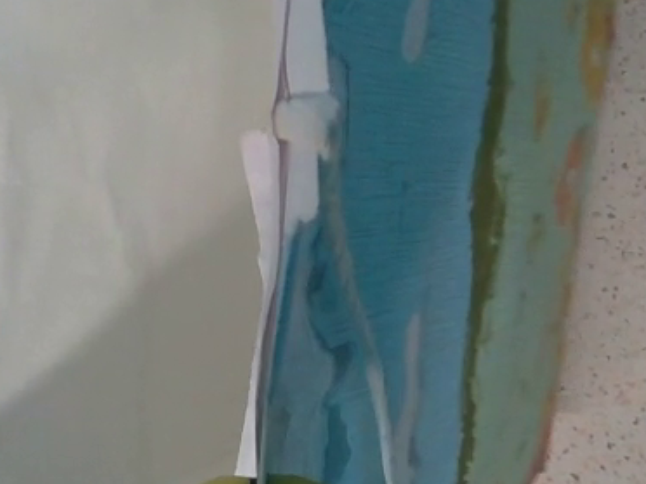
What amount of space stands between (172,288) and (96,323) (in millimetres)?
51

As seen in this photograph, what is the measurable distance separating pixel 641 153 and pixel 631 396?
11.7 cm

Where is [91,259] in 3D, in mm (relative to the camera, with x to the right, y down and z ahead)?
(-137, 10, 390)

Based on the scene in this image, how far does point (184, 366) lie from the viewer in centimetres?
38.7

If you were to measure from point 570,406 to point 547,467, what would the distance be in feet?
0.107

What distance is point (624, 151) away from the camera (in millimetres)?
345

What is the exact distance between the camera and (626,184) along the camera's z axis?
34.5 cm

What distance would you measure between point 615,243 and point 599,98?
0.233ft

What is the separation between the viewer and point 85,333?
15.34 inches

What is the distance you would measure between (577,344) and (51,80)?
31.5cm

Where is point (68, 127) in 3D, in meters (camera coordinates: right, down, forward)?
(-0.148, -0.067, 0.383)

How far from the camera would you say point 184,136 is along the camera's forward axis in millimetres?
383

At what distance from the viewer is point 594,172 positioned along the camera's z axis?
0.347 m

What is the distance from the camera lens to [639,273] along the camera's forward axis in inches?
13.49

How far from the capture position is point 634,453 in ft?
1.122

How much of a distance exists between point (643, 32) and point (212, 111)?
219 mm

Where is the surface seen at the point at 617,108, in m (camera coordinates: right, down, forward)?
(0.141, -0.065, 0.346)

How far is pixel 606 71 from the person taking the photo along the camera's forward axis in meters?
0.346
